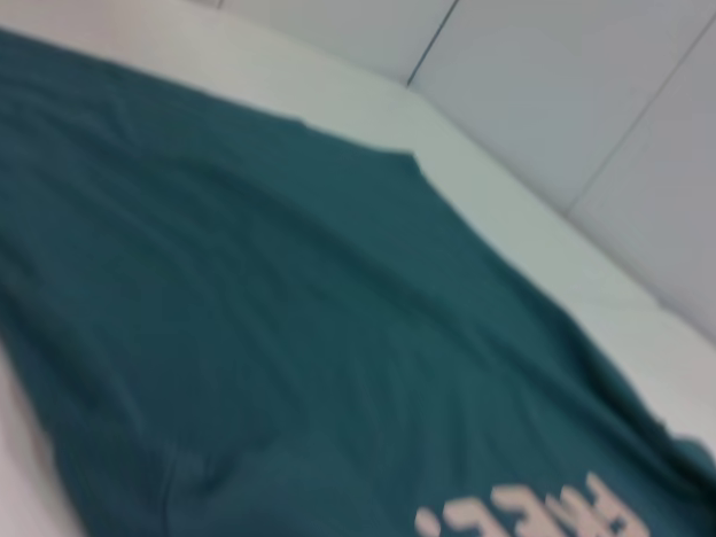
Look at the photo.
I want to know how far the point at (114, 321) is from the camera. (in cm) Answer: 31.8 cm.
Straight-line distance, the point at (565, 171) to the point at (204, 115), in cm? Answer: 57.8 cm.
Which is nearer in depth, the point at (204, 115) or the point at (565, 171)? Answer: The point at (204, 115).
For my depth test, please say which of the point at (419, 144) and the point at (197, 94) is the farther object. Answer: The point at (419, 144).
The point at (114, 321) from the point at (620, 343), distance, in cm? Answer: 49.6 cm.
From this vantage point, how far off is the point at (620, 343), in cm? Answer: 66.0 cm.
